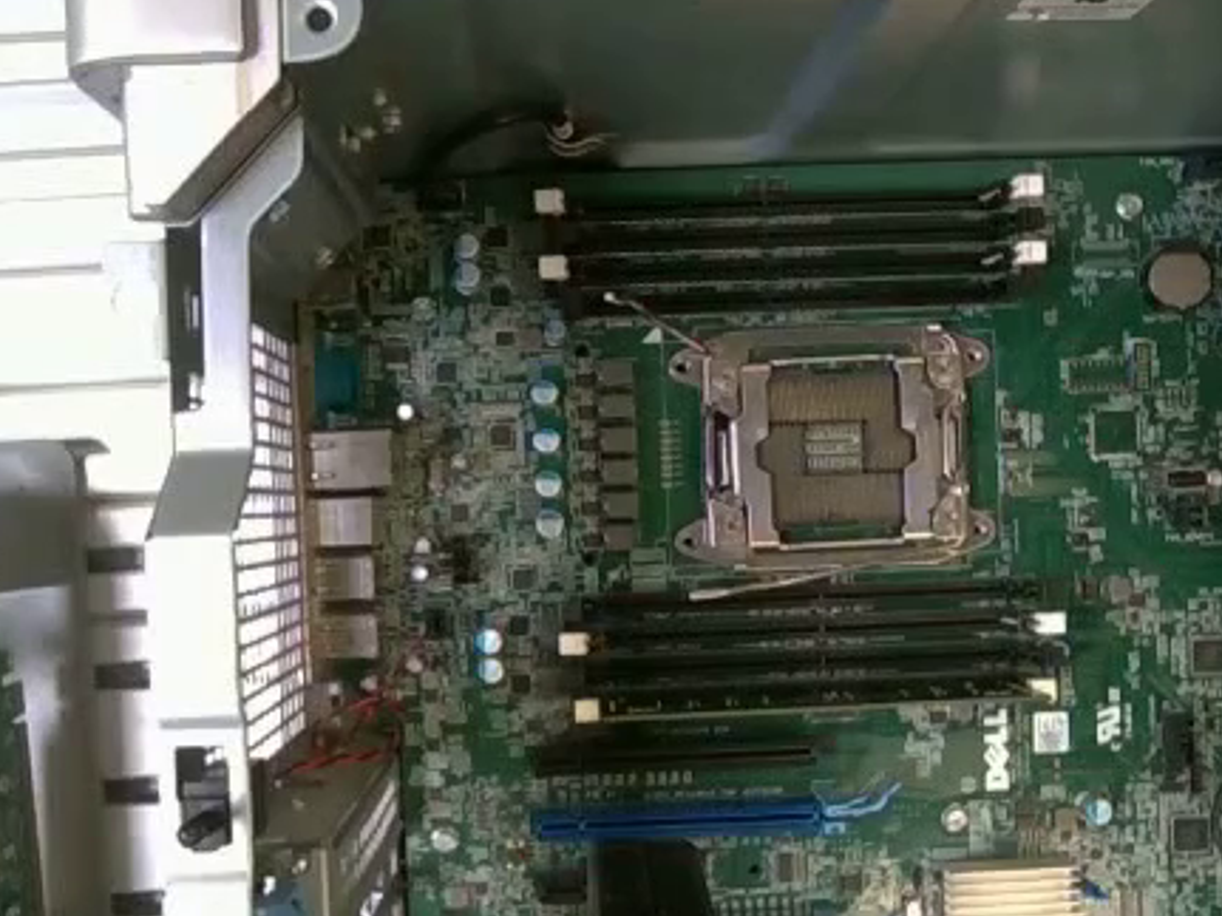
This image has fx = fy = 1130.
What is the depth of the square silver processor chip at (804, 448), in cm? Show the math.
Physical size ≈ 8.3 cm
Opposite edges: (704, 452), (964, 443)
Size in pixels = sqrt((964 - 704)^2 + (452 - 443)^2) = 260 px
Depth = focal length * physical size / size in pixels = 1130 * 8.3 / 260 = 36.1 cm
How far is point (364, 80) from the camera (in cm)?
24.9
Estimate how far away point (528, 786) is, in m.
0.358
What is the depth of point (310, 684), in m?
0.322
